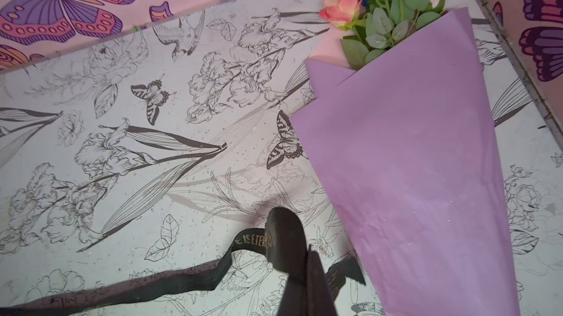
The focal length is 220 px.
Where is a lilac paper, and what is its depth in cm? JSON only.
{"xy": [396, 135], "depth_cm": 31.0}
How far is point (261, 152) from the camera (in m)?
0.34
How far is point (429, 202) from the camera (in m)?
0.28
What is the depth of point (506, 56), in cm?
33.8
